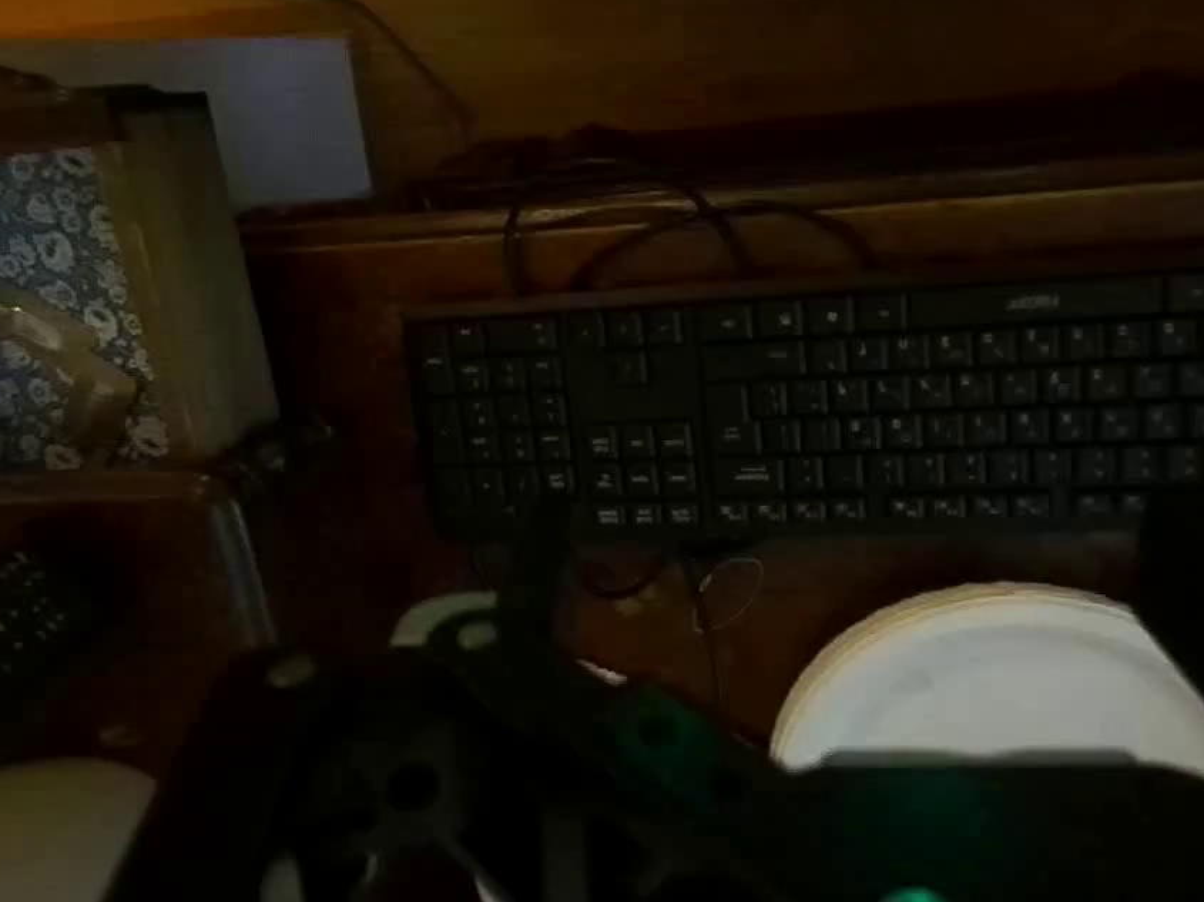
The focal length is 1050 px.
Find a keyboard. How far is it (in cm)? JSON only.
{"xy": [993, 396], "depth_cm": 47.9}
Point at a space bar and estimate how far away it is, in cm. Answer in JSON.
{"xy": [1126, 297], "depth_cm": 45.7}
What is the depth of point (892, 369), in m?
0.49
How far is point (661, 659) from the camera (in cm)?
59.0
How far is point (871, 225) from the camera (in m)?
0.49
